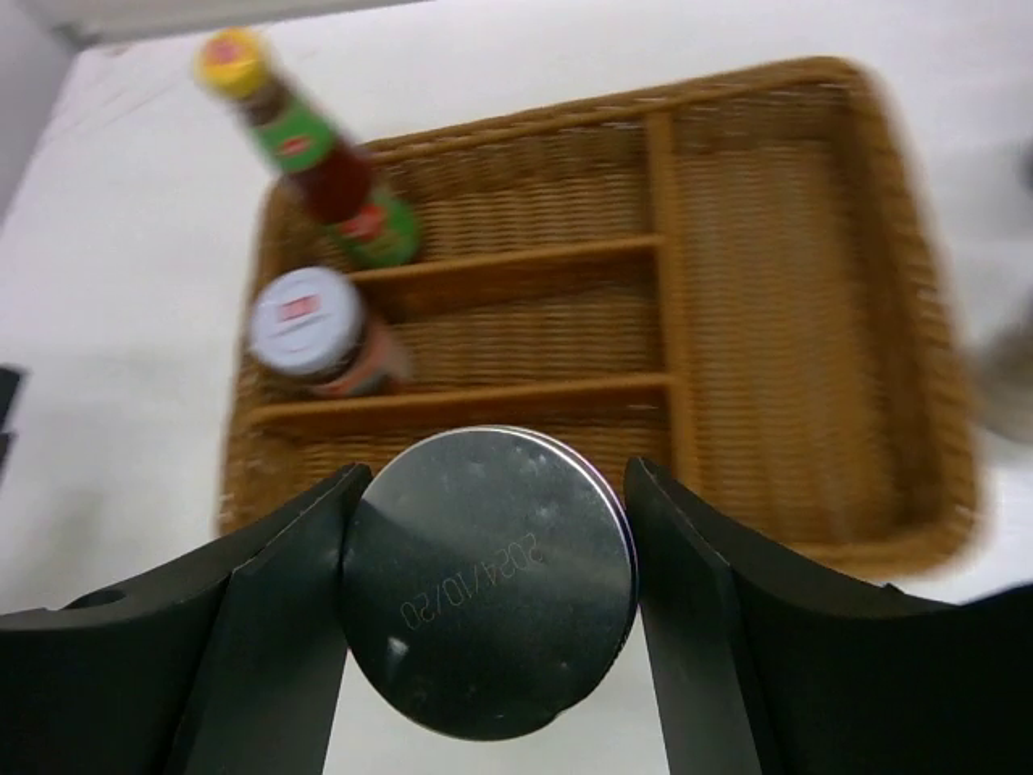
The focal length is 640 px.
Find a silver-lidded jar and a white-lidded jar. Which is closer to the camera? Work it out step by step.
Silver-lidded jar: at (489, 569), depth ≈ 11.3 cm
White-lidded jar: at (313, 331), depth ≈ 34.4 cm
Depths: 11.3 < 34.4
Closer to the camera: silver-lidded jar
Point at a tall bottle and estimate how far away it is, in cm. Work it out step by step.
Location: (334, 181)
Edges: (282, 173), (334, 129)
Span in the image = √((334 - 282)² + (173 - 129)²) = 68 px
Actual span ≈ 3.7 cm
Distance from the camera = focal length · actual span / span in the image = 640 · 3.7 / 68 = 34.8 cm
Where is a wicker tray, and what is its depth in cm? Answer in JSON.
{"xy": [672, 218], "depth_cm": 35.8}
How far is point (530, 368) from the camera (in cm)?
41.1
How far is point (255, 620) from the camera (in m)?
0.084
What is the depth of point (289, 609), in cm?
9.6
